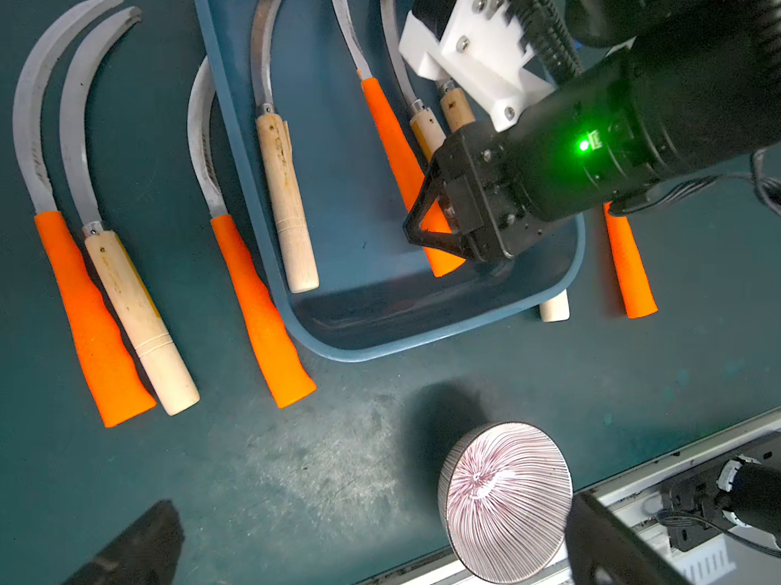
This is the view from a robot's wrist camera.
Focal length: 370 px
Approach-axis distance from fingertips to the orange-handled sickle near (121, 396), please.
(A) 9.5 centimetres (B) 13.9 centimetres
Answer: B
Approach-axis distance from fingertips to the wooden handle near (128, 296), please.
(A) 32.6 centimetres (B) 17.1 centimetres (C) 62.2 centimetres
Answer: B
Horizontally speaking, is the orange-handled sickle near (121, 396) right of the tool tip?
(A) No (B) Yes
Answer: A
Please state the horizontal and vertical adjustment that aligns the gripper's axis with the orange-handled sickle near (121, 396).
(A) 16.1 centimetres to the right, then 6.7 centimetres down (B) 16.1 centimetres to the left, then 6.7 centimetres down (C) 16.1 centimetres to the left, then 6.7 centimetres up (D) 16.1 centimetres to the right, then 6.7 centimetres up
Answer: B
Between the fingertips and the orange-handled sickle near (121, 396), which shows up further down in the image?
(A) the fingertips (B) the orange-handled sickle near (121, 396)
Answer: A
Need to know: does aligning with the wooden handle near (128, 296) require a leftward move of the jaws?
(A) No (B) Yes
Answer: B
